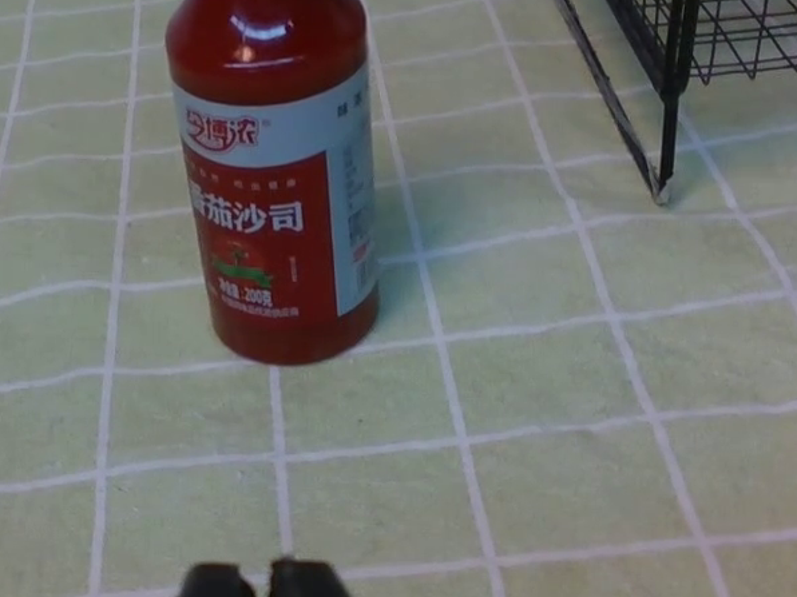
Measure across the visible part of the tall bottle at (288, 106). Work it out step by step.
Actual size ≈ 4.8 cm
Edges: (177, 113), (369, 101)
Apparent size = √((369 − 177)² + (113 − 101)²) = 192 px
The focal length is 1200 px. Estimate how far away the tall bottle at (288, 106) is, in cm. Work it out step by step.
Distance from the camera = focal length × actual size ÷ apparent size = 1200 × 4.8 ÷ 192 = 30.0 cm
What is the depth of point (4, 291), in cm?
39.1
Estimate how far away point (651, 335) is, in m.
0.338
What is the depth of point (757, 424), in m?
0.310
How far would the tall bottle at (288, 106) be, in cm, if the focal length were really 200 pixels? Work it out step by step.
Distance from the camera = focal length × actual size ÷ apparent size = 200 × 4.8 ÷ 192 = 5.0 cm
